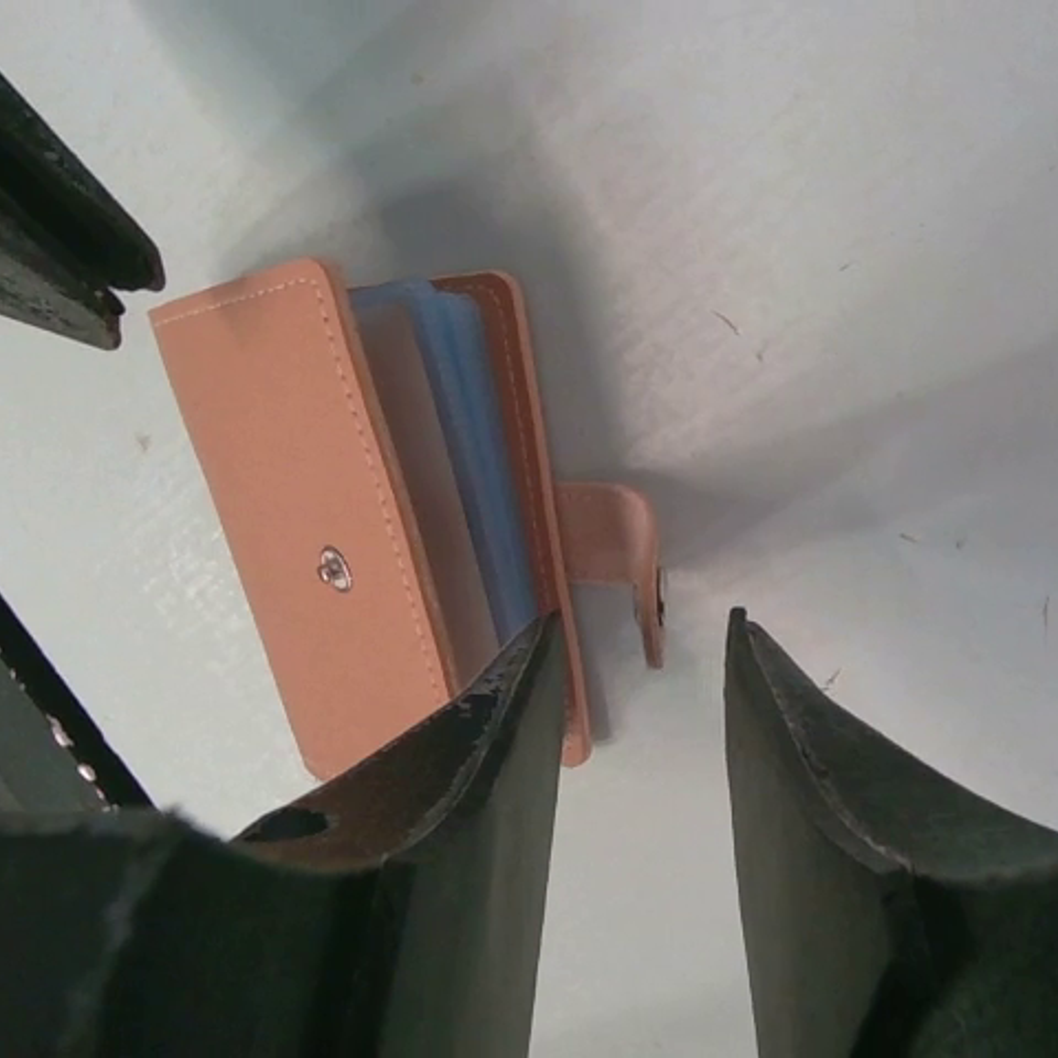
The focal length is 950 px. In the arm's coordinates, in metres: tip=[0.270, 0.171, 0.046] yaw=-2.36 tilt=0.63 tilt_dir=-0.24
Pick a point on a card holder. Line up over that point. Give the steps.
Card holder: pixel (309, 419)
Spot straight below the gripper: (711, 553)
Error right in the image ≈ -0.057 m
Error up in the image ≈ 0.030 m
Image right, in the arm's axes = (cos(yaw), sin(yaw)) = (cos(-2.36), sin(-2.36)) = (-0.710, -0.704)
Image up, in the arm's axes = (-sin(yaw), cos(yaw)) = (0.704, -0.710)
Move = error right * image right + error up * image up = -0.057 * (-0.710, -0.704) + 0.030 * (0.704, -0.710) = (0.062, 0.019) m
New position = tip + move = (0.270, 0.171) + (0.062, 0.019) = (0.332, 0.190) m
Distance to move = sqrt(0.062^2 + 0.019^2) = 0.065 m
Already lined up (within 0.02 m)? 0.065 >= 0.02, so no
